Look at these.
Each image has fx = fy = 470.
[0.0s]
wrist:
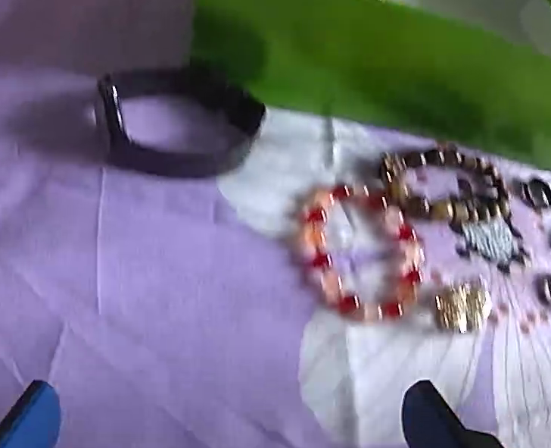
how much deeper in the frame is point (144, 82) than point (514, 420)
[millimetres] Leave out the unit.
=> 31
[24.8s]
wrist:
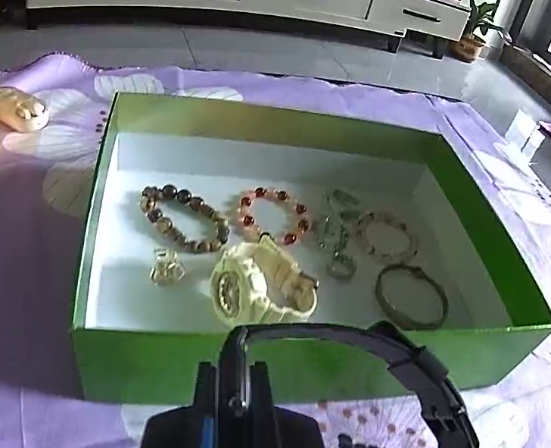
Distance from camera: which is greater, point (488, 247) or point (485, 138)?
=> point (485, 138)
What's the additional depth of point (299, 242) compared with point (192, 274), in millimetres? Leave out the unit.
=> 46
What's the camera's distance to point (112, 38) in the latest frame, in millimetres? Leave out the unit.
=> 1587
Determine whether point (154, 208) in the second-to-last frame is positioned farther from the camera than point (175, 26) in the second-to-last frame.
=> No
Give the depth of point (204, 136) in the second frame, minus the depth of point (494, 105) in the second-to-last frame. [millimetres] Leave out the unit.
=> 145
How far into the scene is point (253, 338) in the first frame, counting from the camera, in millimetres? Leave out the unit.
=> 164
